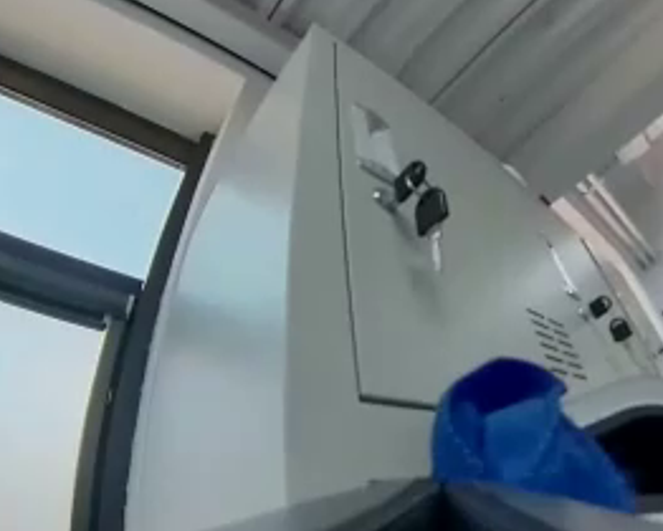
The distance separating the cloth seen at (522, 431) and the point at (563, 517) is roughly 1.4 in.
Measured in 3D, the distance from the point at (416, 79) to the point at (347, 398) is 63.8 in.
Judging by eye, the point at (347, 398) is 5.3 in from the camera.
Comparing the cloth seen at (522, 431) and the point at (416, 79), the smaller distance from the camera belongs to the cloth seen at (522, 431).
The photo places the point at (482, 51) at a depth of 54.3 in.
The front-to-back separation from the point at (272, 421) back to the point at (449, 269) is 4.6 in.
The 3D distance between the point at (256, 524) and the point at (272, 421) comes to 1.9 in.
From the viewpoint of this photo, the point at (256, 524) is 3.0 in away.
